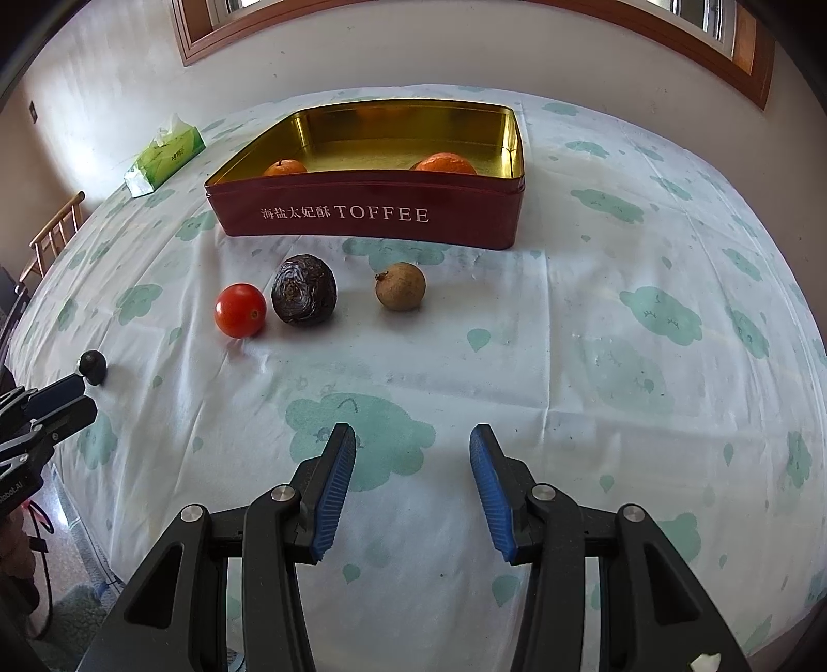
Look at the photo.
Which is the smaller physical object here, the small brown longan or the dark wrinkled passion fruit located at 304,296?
The small brown longan
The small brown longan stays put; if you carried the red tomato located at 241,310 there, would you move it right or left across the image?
Right
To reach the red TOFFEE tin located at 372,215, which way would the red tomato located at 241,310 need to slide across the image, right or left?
Right
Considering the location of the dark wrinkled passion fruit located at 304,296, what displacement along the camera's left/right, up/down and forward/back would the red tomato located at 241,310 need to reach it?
Right: 3.6 cm / up: 0.7 cm / forward: 0.3 cm
